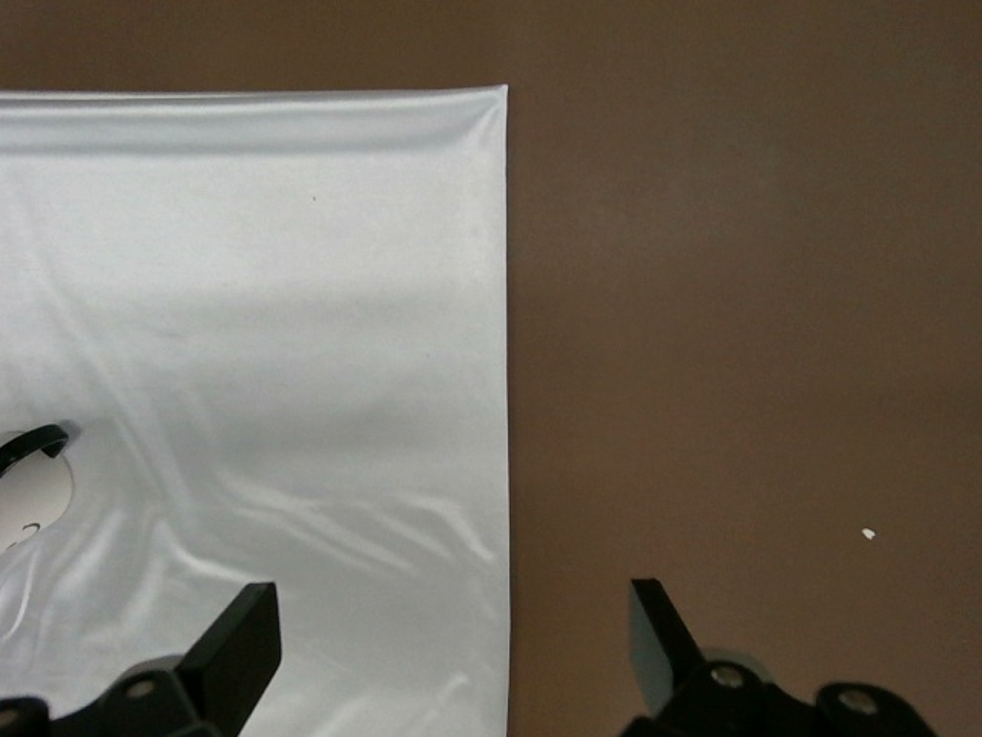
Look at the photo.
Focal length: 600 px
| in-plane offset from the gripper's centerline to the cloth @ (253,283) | 0.18 meters to the left; 0.09 meters up |
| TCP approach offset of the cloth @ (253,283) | 0.33 meters |
